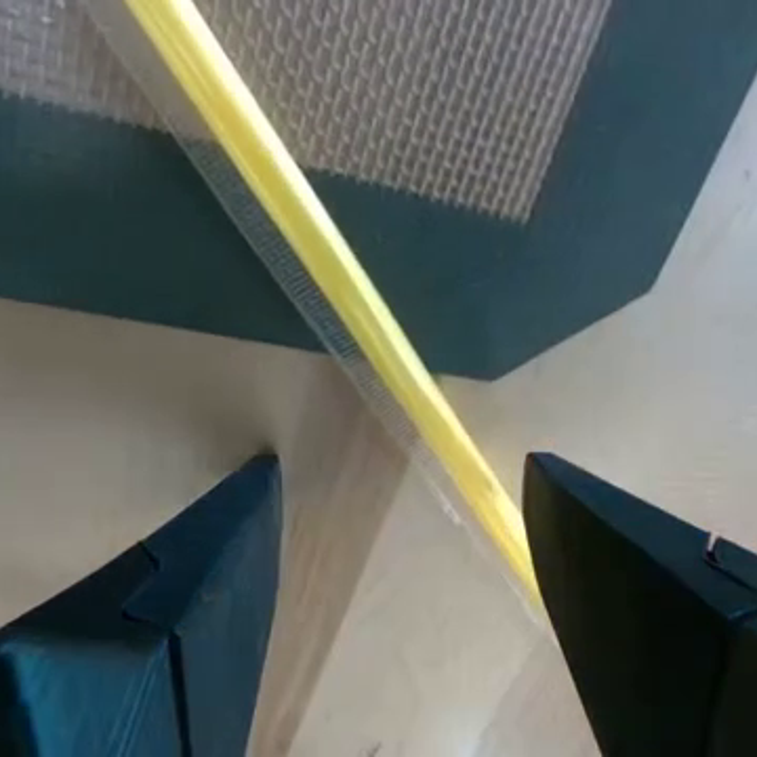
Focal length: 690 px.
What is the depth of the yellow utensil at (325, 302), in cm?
9.9
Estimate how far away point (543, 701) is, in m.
0.151
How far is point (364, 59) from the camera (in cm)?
8.3
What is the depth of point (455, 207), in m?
0.094
